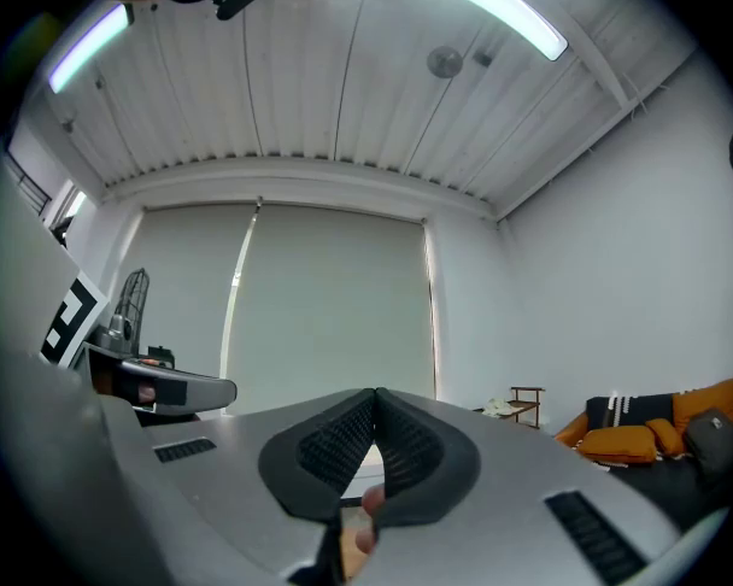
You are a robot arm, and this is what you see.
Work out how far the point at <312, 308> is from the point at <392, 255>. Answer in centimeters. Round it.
Close to 100cm.
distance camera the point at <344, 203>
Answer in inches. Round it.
I'd say 76in.
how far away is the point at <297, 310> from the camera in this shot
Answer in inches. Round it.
Somewhere near 62in.
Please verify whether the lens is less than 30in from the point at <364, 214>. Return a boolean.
false
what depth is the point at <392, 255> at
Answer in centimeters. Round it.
The camera is 195cm from the point at <392, 255>.
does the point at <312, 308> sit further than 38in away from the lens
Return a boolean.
true
